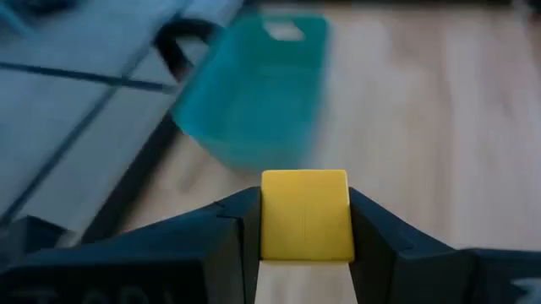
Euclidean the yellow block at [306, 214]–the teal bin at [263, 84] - 22.0 centimetres.
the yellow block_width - 2.8 centimetres.
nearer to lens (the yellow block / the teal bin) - The yellow block.
